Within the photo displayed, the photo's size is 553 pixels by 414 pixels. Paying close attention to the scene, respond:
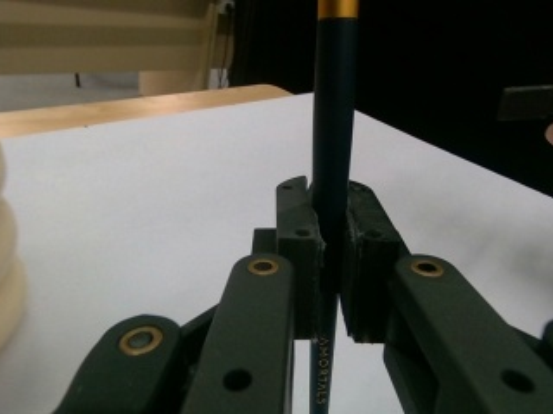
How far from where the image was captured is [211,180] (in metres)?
0.338

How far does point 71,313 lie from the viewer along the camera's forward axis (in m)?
0.197

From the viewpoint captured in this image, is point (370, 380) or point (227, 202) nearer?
point (370, 380)

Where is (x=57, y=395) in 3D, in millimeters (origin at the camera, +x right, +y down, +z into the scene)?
(-94, 82, 162)

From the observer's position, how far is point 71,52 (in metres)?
1.477

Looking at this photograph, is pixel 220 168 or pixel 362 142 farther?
pixel 362 142

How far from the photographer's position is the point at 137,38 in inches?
64.08

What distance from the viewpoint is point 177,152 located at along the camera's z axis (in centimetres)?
36.7

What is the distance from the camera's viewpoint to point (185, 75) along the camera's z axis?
1.893 meters

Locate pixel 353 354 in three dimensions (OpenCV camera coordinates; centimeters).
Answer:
(4.4, 8.5, 21.4)

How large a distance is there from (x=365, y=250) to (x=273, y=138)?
37.4 cm

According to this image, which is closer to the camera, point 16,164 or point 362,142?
point 16,164

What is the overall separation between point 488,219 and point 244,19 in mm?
1368

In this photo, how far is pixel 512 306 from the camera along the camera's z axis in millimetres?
280

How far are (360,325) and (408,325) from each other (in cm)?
1.4

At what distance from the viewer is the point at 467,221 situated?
1.231 feet

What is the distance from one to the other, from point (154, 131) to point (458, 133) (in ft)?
2.865

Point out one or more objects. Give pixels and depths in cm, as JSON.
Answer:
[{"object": "dark pen", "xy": [332, 130], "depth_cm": 8.6}]
